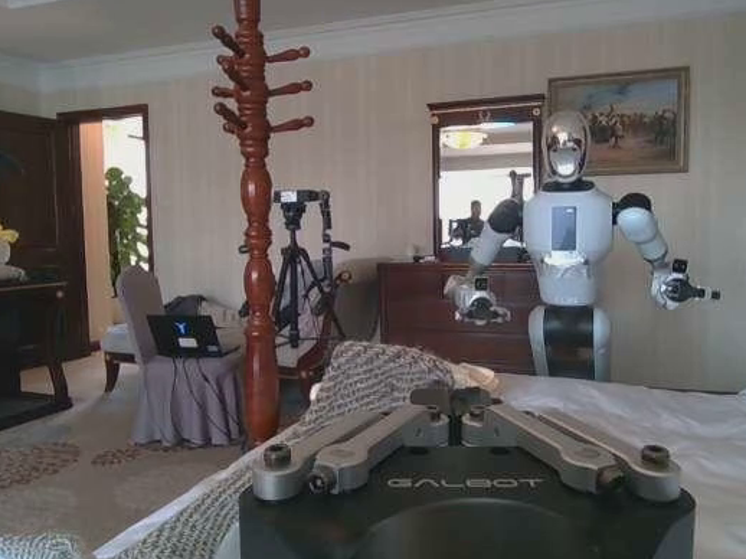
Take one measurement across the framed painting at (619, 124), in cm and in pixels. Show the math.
Physical size ≈ 59.0 cm
Edges: (618, 74), (621, 173)
Apparent size = sqrt((621 - 618)^2 + (173 - 74)^2) = 99 px
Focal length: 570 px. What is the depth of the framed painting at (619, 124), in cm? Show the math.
Distance = focal length * physical size / apparent size = 570 * 59.0 / 99 = 339.7 cm
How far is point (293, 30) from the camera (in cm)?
394.7
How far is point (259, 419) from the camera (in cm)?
148.6
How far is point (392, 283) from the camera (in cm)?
345.1
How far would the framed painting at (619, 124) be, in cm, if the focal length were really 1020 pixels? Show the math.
Distance = focal length * physical size / apparent size = 1020 * 59.0 / 99 = 607.9 cm
